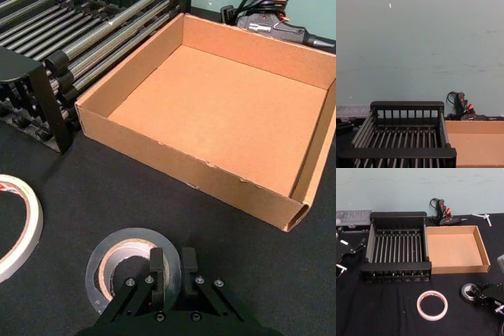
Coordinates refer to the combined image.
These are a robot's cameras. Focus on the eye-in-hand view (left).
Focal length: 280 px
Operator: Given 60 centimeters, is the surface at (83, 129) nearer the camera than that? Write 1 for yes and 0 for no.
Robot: 1
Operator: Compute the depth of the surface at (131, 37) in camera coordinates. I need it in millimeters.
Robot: The depth is 287 millimeters.
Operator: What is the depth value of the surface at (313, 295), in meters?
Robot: 0.18 meters from the camera.
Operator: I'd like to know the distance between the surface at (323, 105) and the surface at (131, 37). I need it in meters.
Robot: Best guess: 0.22 meters.
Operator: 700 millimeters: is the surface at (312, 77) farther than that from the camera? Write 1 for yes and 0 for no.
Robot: 0
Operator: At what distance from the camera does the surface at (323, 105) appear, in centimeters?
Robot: The camera is 30 centimeters from the surface at (323, 105).
